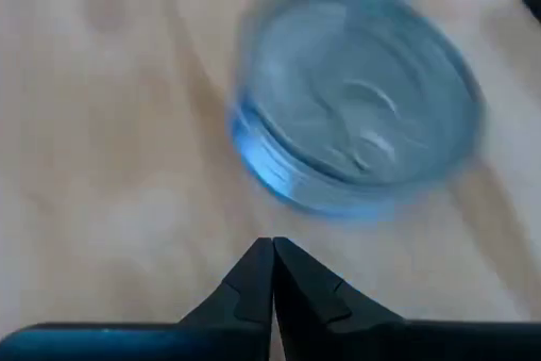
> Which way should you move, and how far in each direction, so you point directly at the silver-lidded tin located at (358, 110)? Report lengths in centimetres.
3.5 right, 4.1 up
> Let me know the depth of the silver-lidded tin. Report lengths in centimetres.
13.4
